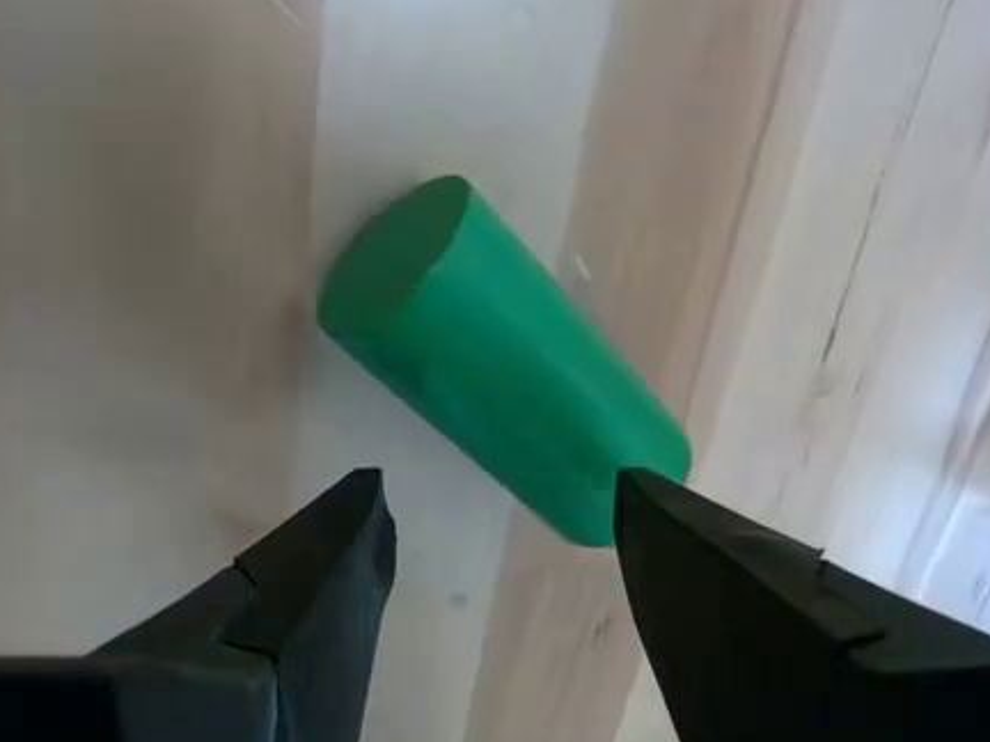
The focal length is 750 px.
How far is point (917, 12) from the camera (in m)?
0.129
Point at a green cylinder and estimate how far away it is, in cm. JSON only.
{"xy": [450, 312], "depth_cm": 9.6}
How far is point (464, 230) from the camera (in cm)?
9.6
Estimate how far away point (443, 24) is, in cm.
10.7
